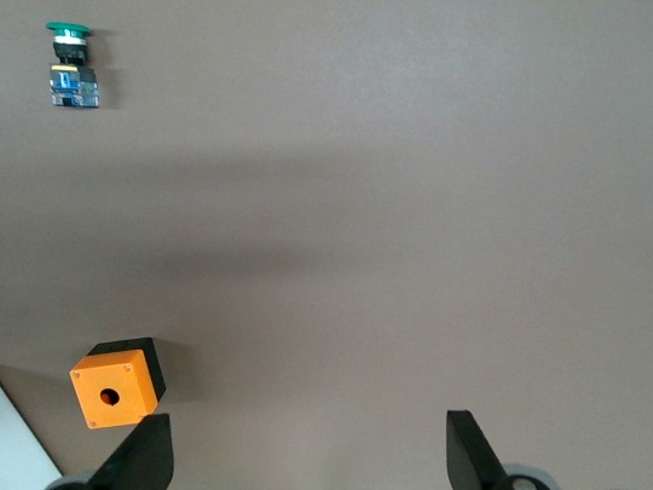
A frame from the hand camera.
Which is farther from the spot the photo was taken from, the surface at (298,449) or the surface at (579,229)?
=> the surface at (298,449)
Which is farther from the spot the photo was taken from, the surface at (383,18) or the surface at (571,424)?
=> the surface at (571,424)
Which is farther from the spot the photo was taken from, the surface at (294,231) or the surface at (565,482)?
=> the surface at (565,482)
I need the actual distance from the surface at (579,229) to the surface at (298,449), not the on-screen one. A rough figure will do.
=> 45 cm
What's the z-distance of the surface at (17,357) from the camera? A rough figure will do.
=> 59 cm
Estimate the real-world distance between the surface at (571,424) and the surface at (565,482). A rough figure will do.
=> 10 cm
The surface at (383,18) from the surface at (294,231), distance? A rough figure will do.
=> 24 cm
